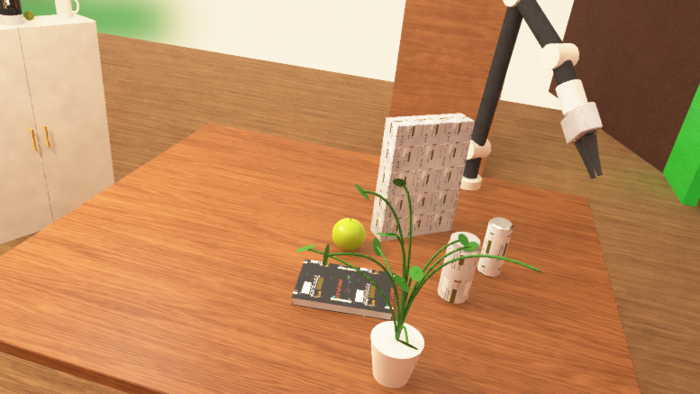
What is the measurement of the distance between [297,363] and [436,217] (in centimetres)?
58.3

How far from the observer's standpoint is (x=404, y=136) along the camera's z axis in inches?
48.05

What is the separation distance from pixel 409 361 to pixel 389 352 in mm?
35

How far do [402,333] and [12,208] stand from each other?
2300 millimetres

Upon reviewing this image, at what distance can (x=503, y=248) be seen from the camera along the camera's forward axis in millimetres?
1214

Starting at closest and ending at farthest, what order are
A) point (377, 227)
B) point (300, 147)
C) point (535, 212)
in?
1. point (377, 227)
2. point (535, 212)
3. point (300, 147)

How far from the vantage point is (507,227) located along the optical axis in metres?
1.194

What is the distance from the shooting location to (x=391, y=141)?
1.234m

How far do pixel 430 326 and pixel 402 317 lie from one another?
21.2 centimetres

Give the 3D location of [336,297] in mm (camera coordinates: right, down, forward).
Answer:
(-27, 204, 1100)

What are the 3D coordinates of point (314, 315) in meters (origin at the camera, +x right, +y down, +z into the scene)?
(-0.070, 0.235, 1.073)

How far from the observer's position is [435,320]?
1098mm

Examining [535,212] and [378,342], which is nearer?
[378,342]

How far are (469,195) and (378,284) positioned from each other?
23.18 inches

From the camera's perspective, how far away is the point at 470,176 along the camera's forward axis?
5.378 ft

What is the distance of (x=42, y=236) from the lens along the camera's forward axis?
3.972ft

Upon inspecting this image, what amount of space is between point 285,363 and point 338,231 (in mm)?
385

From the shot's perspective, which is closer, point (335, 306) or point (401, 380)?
point (401, 380)

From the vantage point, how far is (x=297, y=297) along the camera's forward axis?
108.4 centimetres

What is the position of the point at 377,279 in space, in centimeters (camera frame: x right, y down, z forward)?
(6.1, 17.9, 116.7)

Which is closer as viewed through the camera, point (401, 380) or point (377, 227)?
point (401, 380)

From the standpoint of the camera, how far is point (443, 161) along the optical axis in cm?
130.3

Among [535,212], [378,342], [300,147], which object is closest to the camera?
[378,342]
